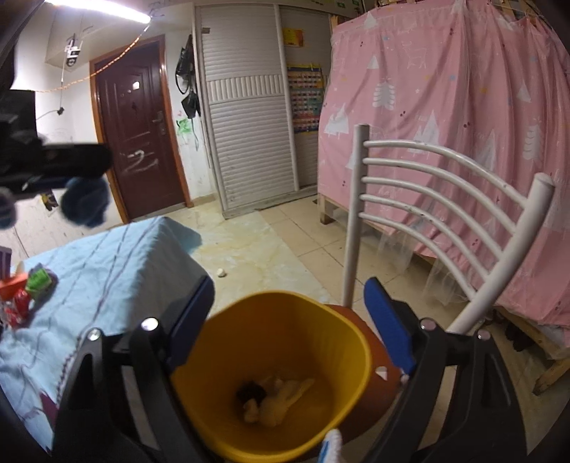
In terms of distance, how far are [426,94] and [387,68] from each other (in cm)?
28.3

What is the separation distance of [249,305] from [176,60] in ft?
8.15

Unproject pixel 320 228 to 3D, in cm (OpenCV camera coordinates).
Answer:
(24.2, 2.6, 169.1)

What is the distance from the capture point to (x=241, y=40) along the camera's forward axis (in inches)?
52.06

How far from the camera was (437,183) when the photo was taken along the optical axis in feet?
2.62

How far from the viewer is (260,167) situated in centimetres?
190.6

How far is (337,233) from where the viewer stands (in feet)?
5.25

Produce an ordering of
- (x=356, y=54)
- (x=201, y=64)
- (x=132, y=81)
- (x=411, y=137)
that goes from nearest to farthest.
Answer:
(x=411, y=137), (x=356, y=54), (x=201, y=64), (x=132, y=81)

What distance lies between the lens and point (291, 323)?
1.072ft

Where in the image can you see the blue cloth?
(100,271)

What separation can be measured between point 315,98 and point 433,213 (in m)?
1.62

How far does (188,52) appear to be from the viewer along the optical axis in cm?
121.1

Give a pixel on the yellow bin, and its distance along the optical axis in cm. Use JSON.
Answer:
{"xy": [281, 370], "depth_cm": 37.4}

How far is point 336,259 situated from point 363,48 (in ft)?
4.39

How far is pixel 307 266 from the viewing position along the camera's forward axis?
1329 millimetres

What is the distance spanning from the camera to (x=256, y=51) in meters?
1.42

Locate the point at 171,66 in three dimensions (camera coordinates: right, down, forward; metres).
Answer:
(-1.214, -1.635, 1.584)

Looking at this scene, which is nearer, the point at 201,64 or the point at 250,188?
the point at 201,64
